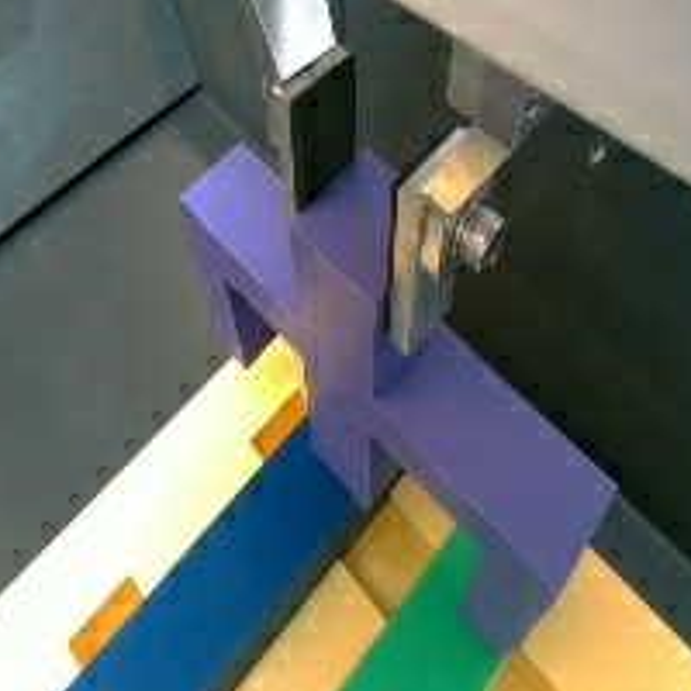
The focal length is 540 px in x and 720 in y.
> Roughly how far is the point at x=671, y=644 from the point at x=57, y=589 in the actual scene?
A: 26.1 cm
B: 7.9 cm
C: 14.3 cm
A
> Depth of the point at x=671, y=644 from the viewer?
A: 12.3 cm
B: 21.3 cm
B
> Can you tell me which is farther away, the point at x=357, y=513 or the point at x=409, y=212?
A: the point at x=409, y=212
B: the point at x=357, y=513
B
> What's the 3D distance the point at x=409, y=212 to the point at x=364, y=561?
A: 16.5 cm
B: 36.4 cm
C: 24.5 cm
A
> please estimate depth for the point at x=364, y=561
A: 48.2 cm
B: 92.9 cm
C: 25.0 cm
C
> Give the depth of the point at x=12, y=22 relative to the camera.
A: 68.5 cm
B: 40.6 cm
B
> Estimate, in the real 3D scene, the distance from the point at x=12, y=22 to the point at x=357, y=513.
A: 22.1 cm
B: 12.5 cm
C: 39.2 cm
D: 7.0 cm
C
